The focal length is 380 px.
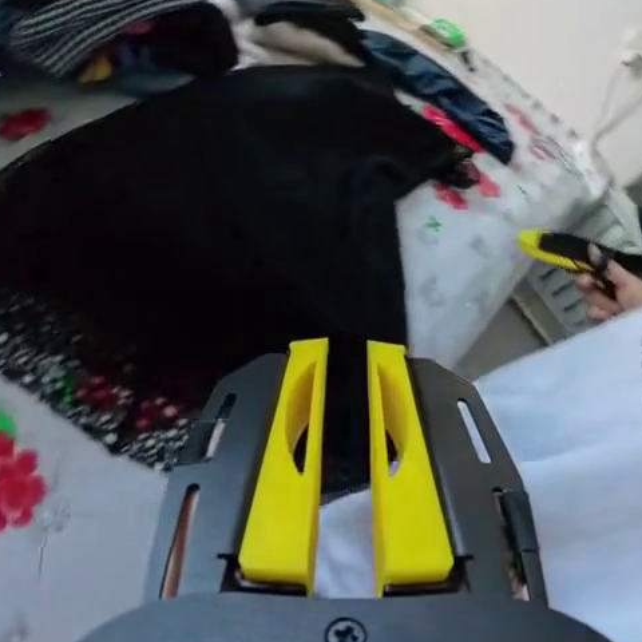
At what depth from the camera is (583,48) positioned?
4.185 feet

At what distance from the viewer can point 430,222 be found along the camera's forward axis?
0.68 metres

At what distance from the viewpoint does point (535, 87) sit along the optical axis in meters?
1.56

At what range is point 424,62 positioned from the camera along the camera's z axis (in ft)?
3.54

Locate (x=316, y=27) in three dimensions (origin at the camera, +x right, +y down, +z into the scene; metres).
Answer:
(-0.025, -0.692, 0.740)

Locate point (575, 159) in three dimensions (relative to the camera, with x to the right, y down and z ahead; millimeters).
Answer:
(1236, -820, 1501)

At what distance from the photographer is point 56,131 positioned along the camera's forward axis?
470 millimetres

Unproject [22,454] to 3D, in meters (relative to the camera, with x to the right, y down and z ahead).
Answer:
(-0.293, 0.122, 0.285)

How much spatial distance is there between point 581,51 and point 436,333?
1893 millimetres

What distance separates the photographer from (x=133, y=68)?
0.55m

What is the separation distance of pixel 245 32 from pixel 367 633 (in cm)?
97.4

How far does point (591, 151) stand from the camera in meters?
1.49

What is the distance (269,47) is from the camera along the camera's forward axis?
0.73 meters

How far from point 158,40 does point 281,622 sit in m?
0.80

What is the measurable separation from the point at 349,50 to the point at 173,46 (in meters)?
0.47

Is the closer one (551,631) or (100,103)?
(551,631)

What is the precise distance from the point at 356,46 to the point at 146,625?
3.654 feet

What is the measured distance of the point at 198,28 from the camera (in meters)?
0.56

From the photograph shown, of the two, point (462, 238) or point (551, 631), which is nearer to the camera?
point (551, 631)

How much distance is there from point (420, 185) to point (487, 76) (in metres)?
1.45
